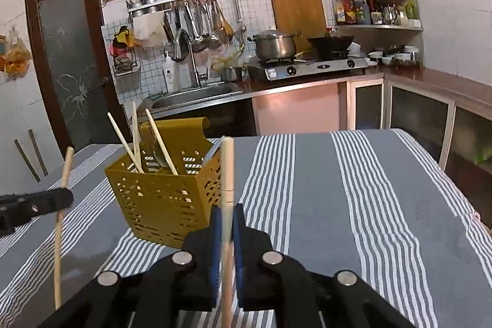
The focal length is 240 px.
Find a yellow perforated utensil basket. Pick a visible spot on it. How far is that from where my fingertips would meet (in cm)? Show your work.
Where the fingertips would meet: at (226, 214), depth ~ 12.9 cm
Yellow perforated utensil basket: at (164, 206), depth ~ 28.6 cm
Ahead = object depth - fingertip depth = 28.6 - 12.9 = 15.7 cm
Right of the fingertips ~ -7.5 cm
Down from the fingertips ~ 3.5 cm
Total distance = sqrt(ahead**2 + right**2 + down**2) = sqrt(15.7**2 + (-7.5)**2 + 3.5**2) = 17.7 cm
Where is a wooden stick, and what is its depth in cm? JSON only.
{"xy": [157, 135], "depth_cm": 31.6}
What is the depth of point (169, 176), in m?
0.260
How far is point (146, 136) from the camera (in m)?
0.344
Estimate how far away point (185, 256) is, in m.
0.076
